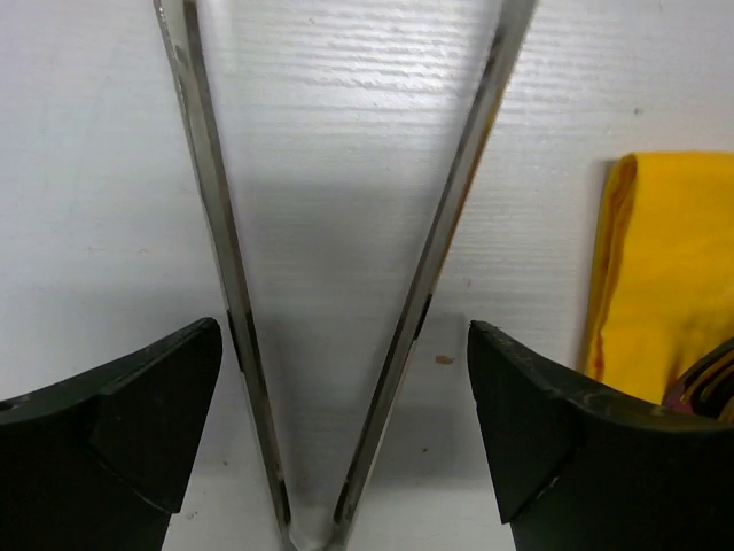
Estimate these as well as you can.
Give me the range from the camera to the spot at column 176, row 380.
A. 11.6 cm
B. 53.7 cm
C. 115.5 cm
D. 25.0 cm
A.
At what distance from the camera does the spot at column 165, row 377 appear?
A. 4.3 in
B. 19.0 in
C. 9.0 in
A.
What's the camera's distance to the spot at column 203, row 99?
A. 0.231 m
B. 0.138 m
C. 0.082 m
B.
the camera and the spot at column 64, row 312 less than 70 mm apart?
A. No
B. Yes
A.
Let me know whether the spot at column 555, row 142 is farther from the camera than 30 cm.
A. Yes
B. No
B.
